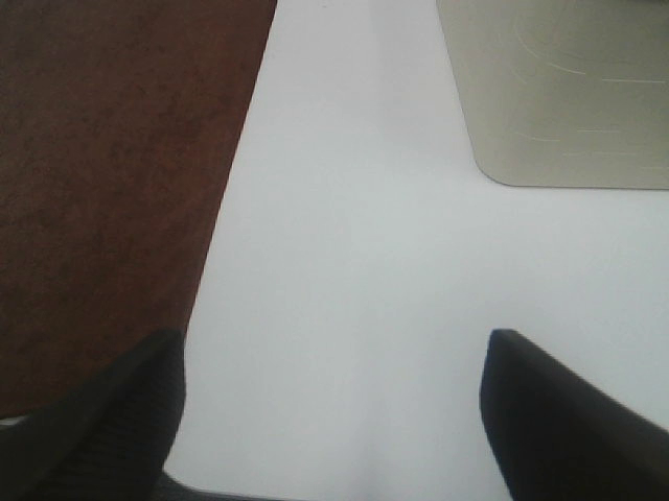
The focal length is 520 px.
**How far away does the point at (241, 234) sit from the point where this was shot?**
Roughly 406 mm.

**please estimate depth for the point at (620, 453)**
Roughly 72 mm.

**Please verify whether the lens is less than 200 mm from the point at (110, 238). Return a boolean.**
False

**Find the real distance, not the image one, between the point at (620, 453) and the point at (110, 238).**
Roughly 388 mm.

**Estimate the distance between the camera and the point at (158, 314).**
Roughly 365 mm.

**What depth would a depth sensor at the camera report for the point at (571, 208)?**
Roughly 440 mm.

